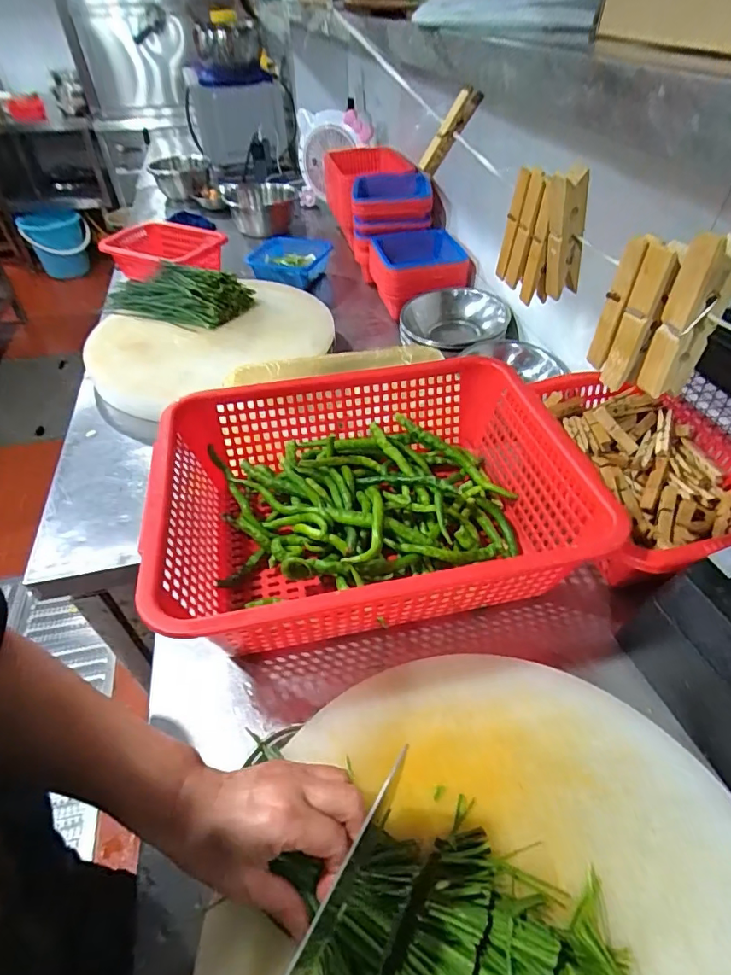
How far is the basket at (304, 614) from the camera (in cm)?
49.9
